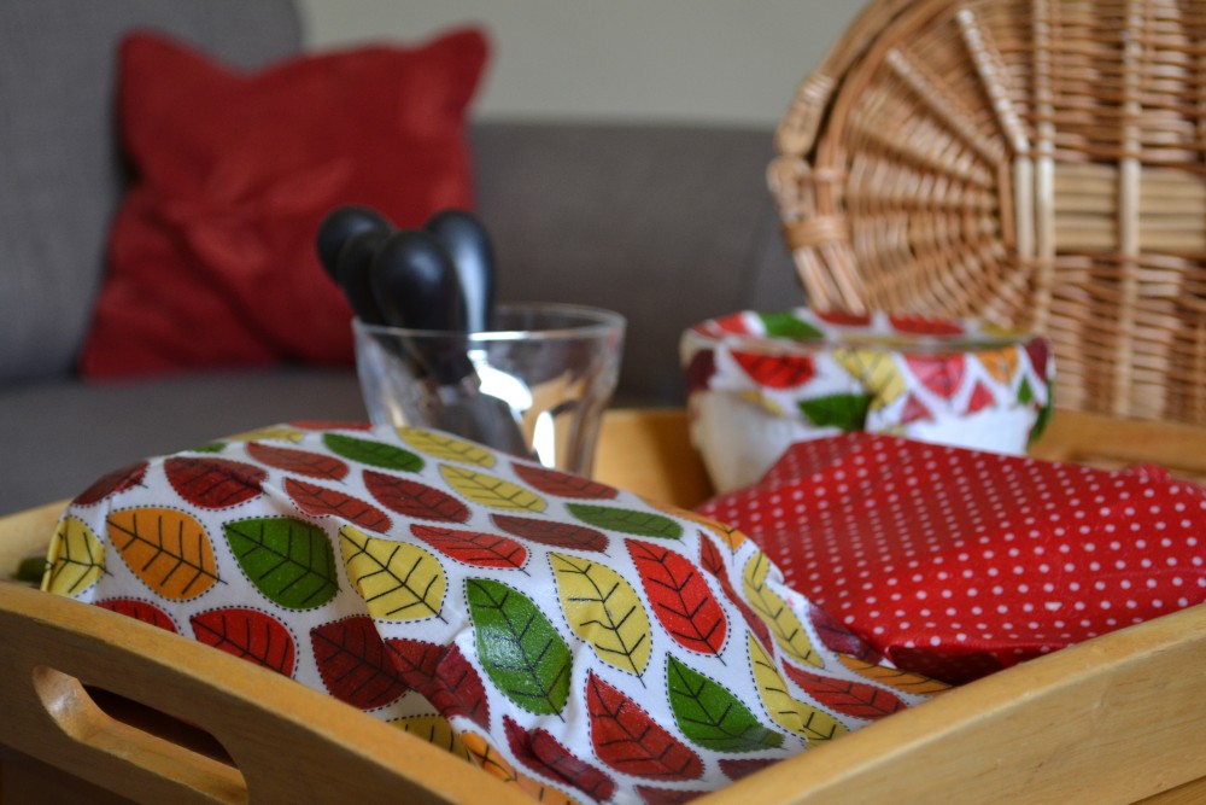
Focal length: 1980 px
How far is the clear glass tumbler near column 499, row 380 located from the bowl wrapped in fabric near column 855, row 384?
Around 12.6 centimetres.

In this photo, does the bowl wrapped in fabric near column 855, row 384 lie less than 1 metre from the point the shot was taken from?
yes

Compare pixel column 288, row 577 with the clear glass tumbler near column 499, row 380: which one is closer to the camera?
It's pixel column 288, row 577.

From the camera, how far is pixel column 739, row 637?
It's roughly 54.3 centimetres from the lens.

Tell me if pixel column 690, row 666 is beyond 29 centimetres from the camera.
yes

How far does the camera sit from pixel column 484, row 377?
67.1 centimetres.

